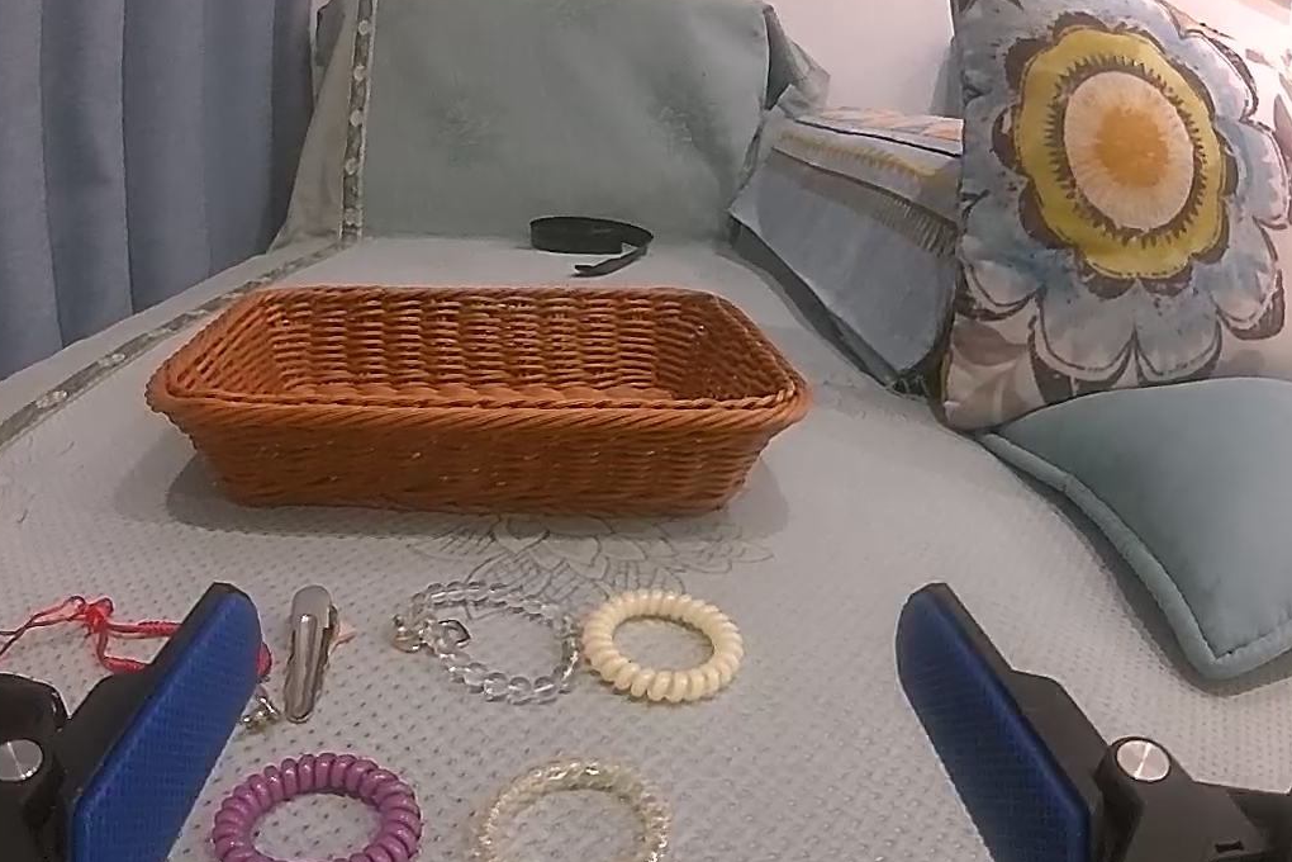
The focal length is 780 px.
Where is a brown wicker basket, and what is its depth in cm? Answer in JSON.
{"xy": [383, 374], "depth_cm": 46.5}
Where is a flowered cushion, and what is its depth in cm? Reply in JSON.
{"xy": [1171, 208], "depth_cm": 39.5}
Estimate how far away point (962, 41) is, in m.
0.475
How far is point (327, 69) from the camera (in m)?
1.244
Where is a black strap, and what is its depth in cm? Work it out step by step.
Position in the image: (573, 236)
Edge pixels: (531, 243), (645, 251)
Apparent size = sqrt((645 - 531)^2 + (251 - 243)^2) = 114 px
Real size: about 16.9 cm
Depth = focal length * real size / apparent size = 780 * 16.9 / 114 = 115.6 cm
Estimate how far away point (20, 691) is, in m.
0.176
